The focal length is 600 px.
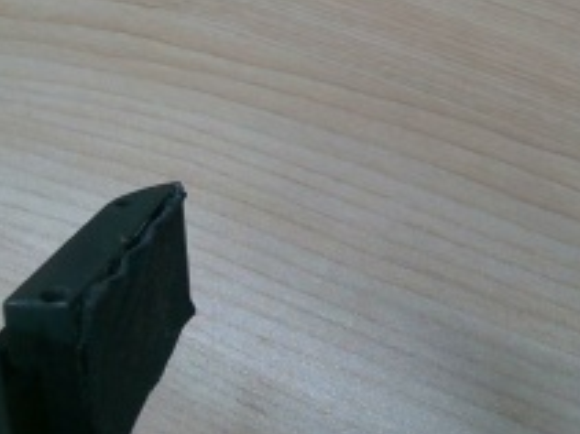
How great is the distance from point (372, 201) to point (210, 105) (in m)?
0.06

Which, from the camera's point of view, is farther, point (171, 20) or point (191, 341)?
point (171, 20)

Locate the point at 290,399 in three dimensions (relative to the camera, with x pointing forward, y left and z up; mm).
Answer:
(134, 0, -40)

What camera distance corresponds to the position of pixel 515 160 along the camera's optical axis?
158 mm

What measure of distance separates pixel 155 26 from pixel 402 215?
4.08 inches

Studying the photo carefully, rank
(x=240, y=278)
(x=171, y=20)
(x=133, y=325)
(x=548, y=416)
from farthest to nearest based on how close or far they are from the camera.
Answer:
1. (x=171, y=20)
2. (x=240, y=278)
3. (x=548, y=416)
4. (x=133, y=325)

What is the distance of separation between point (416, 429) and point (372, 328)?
0.02m

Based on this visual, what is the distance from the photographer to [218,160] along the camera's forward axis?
0.547 feet

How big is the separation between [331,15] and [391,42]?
23 mm

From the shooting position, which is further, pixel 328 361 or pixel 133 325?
pixel 328 361

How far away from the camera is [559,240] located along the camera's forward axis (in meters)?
0.15

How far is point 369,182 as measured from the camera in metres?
0.16

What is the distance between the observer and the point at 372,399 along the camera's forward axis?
132mm

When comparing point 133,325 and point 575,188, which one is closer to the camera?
point 133,325

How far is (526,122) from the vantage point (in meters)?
0.16

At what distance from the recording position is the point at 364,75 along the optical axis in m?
0.18

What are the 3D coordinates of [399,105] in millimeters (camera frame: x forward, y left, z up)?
(171, -32, 33)

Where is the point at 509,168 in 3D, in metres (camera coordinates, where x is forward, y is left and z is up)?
(0.157, -0.060, 0.013)

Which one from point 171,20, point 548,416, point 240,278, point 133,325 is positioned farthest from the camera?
point 171,20

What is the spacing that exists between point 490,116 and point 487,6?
47 millimetres

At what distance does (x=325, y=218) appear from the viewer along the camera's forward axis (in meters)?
0.15

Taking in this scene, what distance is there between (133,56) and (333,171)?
76 millimetres

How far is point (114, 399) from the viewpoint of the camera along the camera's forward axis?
76 mm
